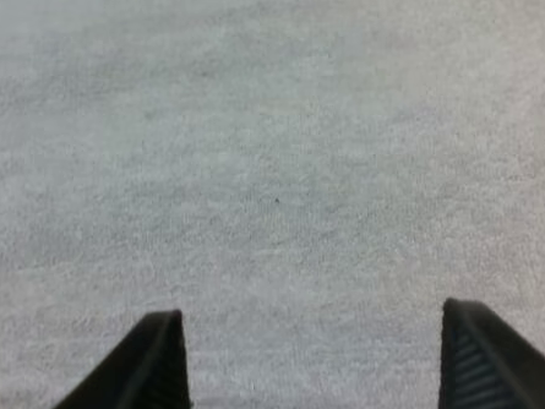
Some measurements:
<question>Along the viewing direction, how far away is the spot at (235,54) in centimetres?</question>
<answer>56.6 centimeters</answer>
<question>Check whether the distance from the camera to the spot at (355,272) is below 70 centimeters.</question>
<answer>Yes</answer>
<question>What distance is the spot at (538,147) from the camera at in centimetres?</question>
<answer>44.1 centimeters</answer>
<question>Looking at this photo, what's the depth of the spot at (478,279) in centimetres?</question>
<answer>38.6 centimeters</answer>
